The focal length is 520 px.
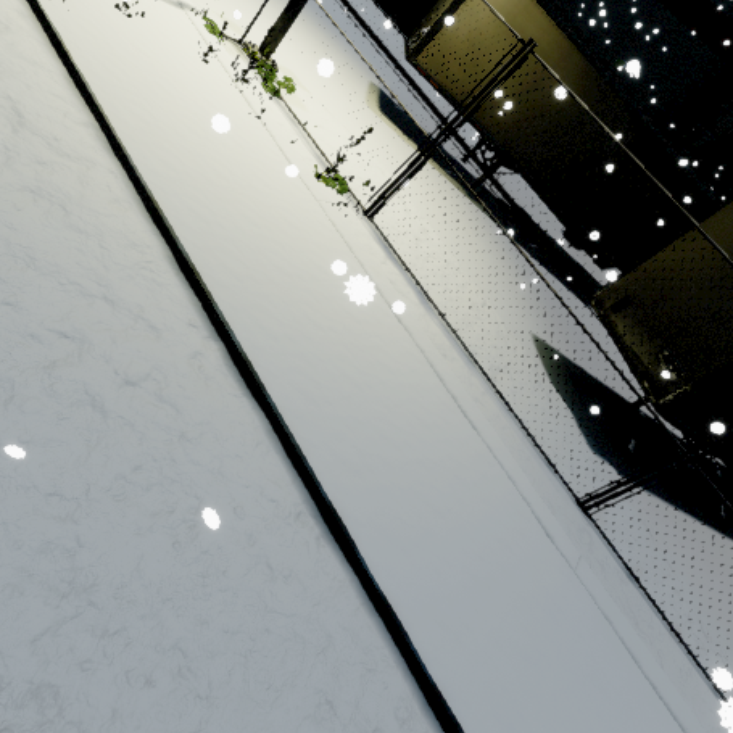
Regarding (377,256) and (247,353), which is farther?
(377,256)

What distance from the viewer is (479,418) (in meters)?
5.91

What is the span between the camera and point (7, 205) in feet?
11.0

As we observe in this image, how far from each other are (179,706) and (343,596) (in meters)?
1.23

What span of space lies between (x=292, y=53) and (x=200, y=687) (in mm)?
11188

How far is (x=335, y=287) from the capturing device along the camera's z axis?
17.9 ft

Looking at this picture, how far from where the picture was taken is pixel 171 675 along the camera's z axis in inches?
103

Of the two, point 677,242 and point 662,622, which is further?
point 677,242

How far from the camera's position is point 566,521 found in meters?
6.37

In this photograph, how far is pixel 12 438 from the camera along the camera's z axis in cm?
265

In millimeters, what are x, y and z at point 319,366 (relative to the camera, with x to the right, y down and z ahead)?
(-413, -21, 4489)

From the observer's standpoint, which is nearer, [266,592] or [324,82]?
[266,592]

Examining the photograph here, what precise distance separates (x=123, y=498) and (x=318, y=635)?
1.43 m

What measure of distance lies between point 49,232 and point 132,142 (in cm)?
145

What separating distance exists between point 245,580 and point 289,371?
1597 mm

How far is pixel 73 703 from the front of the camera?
2303 millimetres

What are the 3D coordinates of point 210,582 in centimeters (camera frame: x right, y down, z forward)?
(-88, 119, 300)

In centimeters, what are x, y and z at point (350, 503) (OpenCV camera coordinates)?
(-12, 97, 385)

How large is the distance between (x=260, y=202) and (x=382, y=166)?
16.2 feet

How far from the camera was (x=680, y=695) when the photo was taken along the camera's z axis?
5.91 meters

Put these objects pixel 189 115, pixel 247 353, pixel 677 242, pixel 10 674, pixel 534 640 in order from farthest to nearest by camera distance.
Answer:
pixel 677 242, pixel 189 115, pixel 534 640, pixel 247 353, pixel 10 674

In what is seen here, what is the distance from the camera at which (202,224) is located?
444 cm

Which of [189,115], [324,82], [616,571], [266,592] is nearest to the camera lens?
[266,592]
